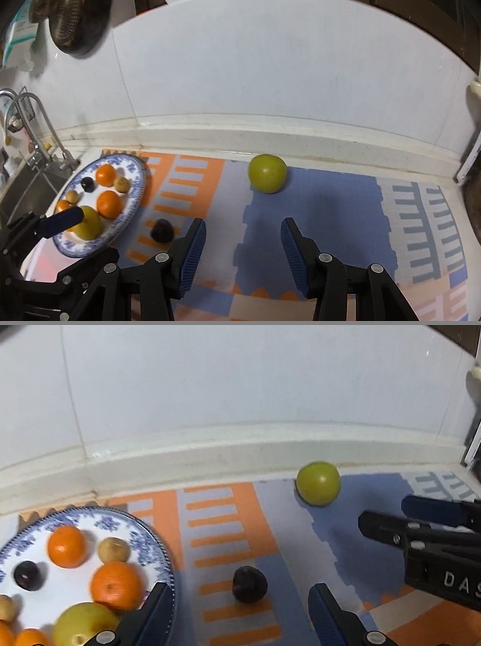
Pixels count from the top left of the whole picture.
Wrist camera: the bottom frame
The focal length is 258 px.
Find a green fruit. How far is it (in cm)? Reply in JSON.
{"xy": [318, 484], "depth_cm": 25.4}
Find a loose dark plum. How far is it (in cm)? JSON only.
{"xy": [250, 584], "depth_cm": 18.3}
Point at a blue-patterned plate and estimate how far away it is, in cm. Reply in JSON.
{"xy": [155, 546], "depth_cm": 21.4}
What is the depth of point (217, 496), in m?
0.280
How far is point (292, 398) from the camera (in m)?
0.282
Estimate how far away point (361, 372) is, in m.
0.269
